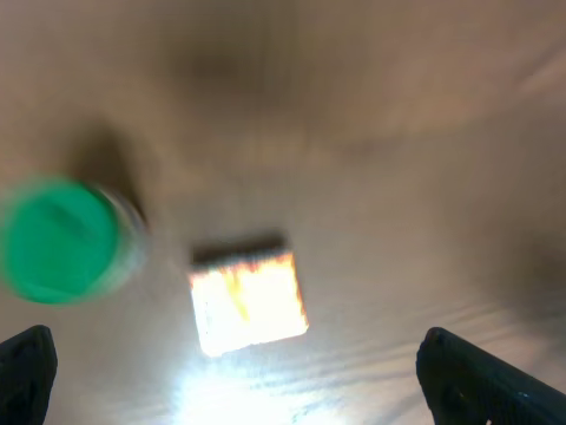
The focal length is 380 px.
Along the viewing direction, how far away is the green-lidded tub at column 56, row 240?
=> About 20.1cm from the camera.
left or right of the jaws: the green-lidded tub at column 56, row 240
=> Confirmed: left.
